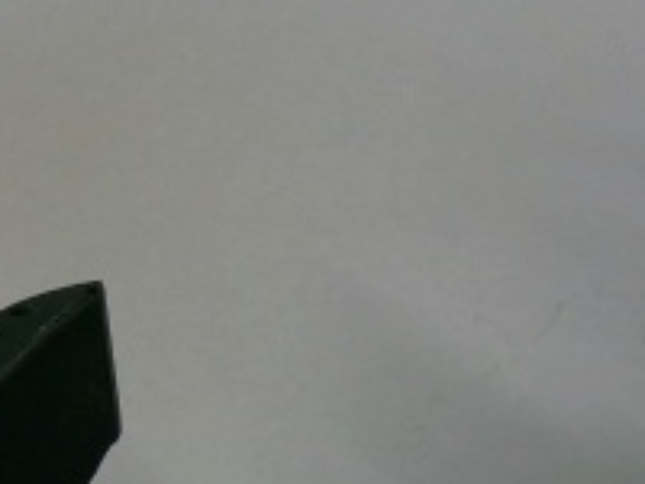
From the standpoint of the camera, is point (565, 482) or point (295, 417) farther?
point (295, 417)

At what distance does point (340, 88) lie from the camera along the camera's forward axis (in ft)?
0.70

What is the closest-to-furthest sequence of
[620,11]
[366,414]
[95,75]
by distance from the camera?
[366,414], [620,11], [95,75]

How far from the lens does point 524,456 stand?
0.426ft

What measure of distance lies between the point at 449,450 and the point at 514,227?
57 mm

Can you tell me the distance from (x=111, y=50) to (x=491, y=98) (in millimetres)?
146

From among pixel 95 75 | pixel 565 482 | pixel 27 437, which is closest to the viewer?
pixel 27 437

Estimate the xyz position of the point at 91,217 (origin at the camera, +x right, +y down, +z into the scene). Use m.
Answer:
(-0.066, -0.007, 0.209)

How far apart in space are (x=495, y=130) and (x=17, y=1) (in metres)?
0.23

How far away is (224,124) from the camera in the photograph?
8.60 inches

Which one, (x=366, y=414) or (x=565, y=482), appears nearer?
(x=565, y=482)

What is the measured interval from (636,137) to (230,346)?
0.11 m

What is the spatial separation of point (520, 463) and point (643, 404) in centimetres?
2.6

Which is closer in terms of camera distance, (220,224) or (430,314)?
(430,314)

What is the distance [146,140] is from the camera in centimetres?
22.4

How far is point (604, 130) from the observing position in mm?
173

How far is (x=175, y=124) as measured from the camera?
0.739 ft

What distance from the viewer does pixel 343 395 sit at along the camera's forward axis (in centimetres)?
14.9

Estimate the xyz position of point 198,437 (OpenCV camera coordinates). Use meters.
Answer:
(-0.026, 0.042, 0.153)

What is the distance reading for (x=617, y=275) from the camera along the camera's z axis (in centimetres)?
14.7

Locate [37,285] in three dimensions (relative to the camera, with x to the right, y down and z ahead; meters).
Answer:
(-0.077, 0.012, 0.197)

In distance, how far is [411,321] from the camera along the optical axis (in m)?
0.16

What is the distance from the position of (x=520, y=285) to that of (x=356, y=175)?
0.06 m
